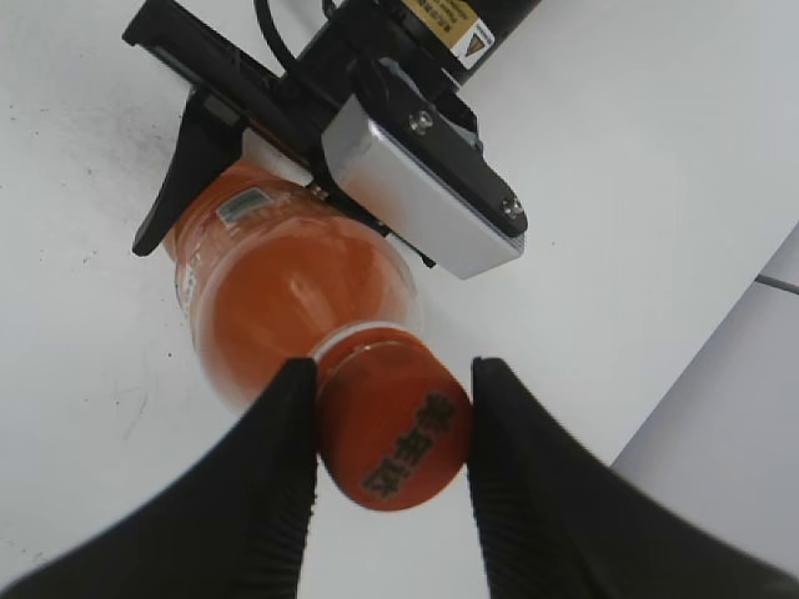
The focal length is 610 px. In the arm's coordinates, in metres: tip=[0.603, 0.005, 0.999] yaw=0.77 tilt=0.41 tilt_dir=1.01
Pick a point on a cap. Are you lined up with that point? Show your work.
Cap: pixel (396, 434)
Spot straight below the gripper: (396, 405)
Offset right in the picture: about -0.006 m
Offset up in the picture: about 0.003 m
Picture right, in the arm's axes = (cos(yaw), sin(yaw)) = (cos(0.77), sin(0.77)) = (0.718, 0.696)
Picture up, in the arm's axes = (-sin(yaw), cos(yaw)) = (-0.696, 0.718)
Move = offset right * picture right + offset up * picture up = -0.006 * (0.718, 0.696) + 0.003 * (-0.696, 0.718) = (-0.006, -0.002) m
Target = tip + move = (0.603, 0.005) + (-0.006, -0.002) = (0.597, 0.003) m
Distance to move = sqrt((-0.006)^2 + (-0.002)^2) = 0.006 m
Lined up (within 0.02 m)? 0.006 < 0.02, so yes
